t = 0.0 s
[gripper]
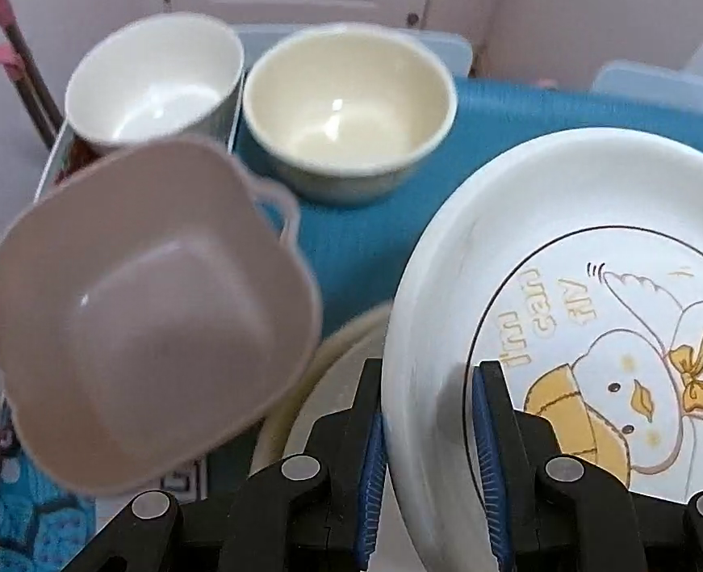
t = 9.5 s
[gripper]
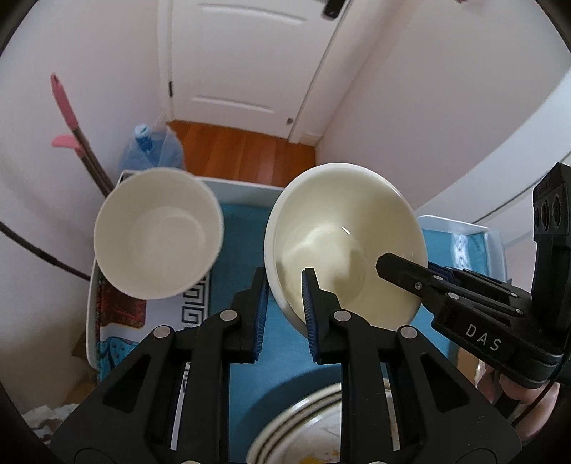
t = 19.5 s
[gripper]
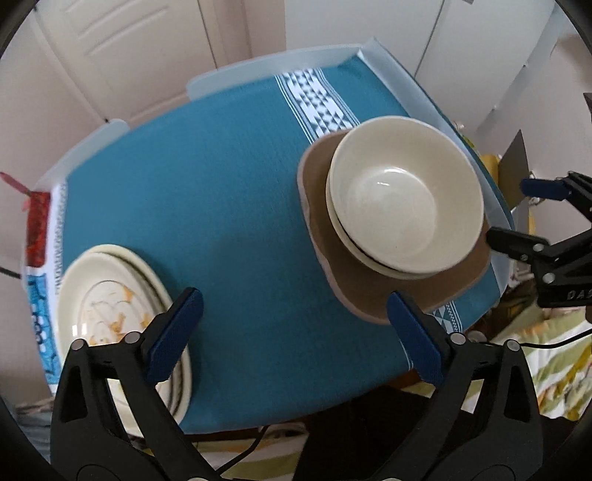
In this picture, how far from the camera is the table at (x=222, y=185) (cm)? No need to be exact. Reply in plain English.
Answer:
Approximately 23 cm.
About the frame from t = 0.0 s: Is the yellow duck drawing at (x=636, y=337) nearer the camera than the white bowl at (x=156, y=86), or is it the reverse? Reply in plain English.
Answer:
The closer one is the yellow duck drawing.
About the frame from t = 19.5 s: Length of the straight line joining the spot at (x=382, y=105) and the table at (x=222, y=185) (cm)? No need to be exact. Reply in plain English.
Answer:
It comes to 23 cm.
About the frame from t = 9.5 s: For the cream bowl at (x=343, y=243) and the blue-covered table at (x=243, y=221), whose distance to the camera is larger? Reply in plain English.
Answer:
The blue-covered table is farther.
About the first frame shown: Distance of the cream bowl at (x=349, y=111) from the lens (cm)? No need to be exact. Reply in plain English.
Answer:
32 cm.
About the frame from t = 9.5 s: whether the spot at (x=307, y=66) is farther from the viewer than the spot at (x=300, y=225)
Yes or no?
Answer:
Yes.
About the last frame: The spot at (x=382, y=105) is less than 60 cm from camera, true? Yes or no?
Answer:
Yes.
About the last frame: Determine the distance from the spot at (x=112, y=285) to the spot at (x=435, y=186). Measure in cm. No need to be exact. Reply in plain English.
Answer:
Estimated: 33 cm.
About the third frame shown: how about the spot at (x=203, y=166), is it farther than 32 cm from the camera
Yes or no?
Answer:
No.
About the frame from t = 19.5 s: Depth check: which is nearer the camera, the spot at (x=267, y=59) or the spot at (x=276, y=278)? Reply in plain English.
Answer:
The spot at (x=276, y=278), it seems.
